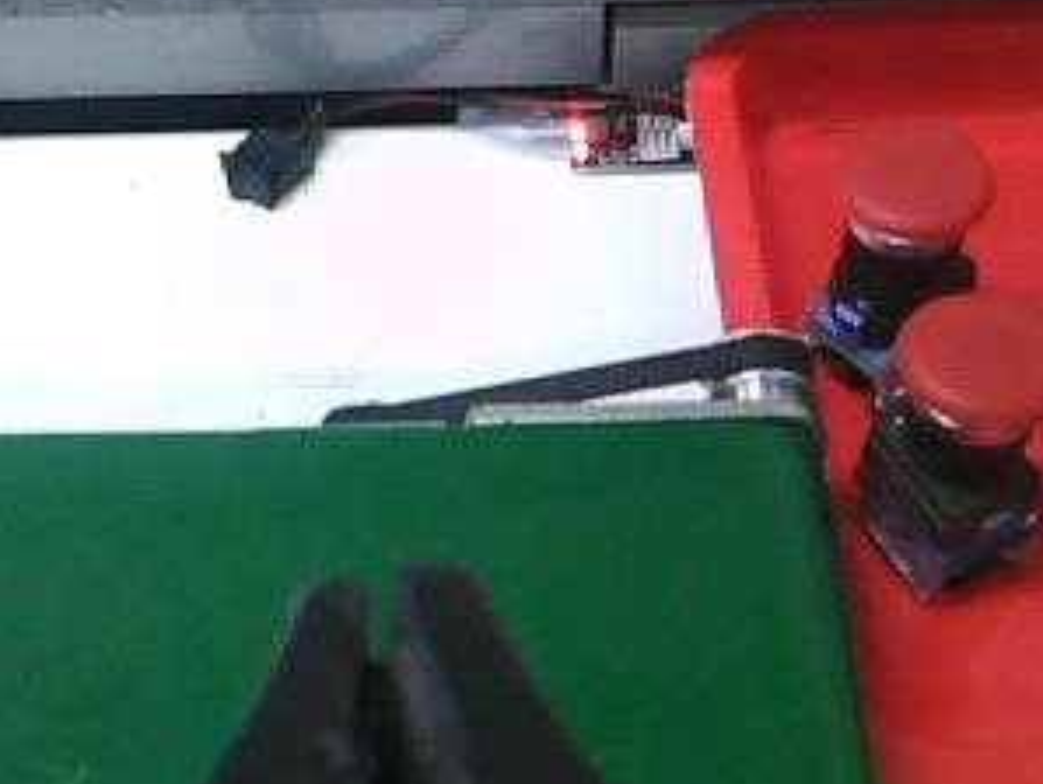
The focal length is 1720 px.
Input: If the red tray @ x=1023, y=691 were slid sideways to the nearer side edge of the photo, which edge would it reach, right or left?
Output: right
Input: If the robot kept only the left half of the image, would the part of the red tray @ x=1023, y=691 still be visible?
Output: no
